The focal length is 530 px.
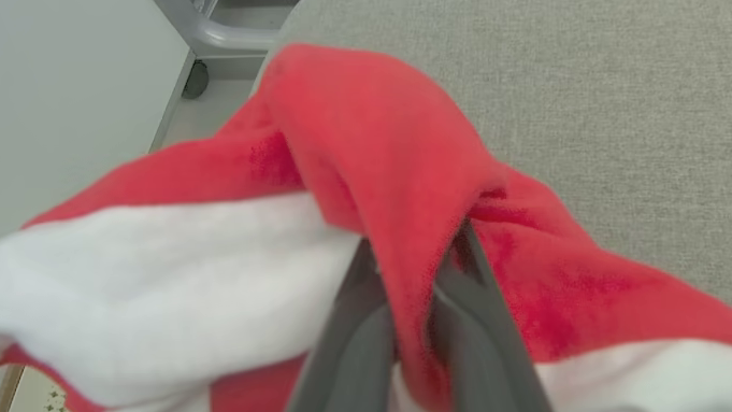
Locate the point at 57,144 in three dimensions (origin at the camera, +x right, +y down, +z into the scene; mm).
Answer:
(-325, -65, 571)

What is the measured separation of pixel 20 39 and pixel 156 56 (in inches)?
8.02

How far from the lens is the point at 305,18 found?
1.164ft

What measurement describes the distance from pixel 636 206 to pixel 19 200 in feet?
1.81

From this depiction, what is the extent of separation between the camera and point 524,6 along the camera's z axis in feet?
0.96

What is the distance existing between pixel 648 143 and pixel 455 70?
0.11 m

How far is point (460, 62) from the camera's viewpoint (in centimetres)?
28.4

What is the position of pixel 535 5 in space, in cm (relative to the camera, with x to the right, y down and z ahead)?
(9.8, -11.5, 29.1)

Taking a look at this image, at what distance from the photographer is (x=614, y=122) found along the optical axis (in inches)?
9.47

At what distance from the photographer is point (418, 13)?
0.32 metres

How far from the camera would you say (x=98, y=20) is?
1.991 ft

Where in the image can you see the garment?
(382, 154)

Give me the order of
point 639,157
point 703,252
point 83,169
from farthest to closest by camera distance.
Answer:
point 83,169 → point 639,157 → point 703,252

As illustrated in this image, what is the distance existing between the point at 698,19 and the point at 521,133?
0.12m

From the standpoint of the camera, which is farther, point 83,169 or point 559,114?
point 83,169

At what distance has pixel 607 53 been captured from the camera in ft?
0.86

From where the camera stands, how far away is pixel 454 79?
0.28 meters

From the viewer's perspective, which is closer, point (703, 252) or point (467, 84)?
point (703, 252)
